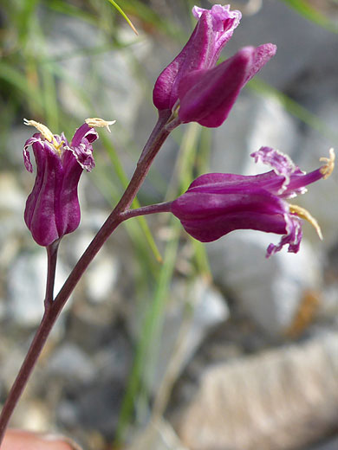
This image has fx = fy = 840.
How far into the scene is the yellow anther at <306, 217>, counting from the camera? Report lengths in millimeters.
In this image, the depth of the yellow anther at <306, 217> is roughly 68 mm.
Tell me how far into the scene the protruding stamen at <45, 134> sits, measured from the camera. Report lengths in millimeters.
Along the camera's viewing axis, the protruding stamen at <45, 134> is 71 mm out.
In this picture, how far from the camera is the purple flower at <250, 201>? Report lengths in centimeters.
Relative to the camera, the purple flower at <250, 201> sits at a depth of 7 cm.
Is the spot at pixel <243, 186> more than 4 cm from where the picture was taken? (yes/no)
Yes
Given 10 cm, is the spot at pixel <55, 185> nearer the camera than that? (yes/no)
Yes
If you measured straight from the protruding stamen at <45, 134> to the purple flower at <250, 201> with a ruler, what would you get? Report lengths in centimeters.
The distance from the protruding stamen at <45, 134> to the purple flower at <250, 201> is 2 cm.
